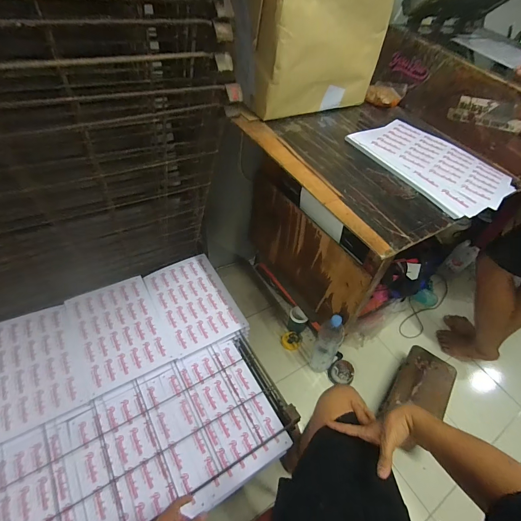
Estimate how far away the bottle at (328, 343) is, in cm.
105.2
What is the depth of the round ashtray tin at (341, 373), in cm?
116.1
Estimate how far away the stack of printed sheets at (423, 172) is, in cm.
70.0
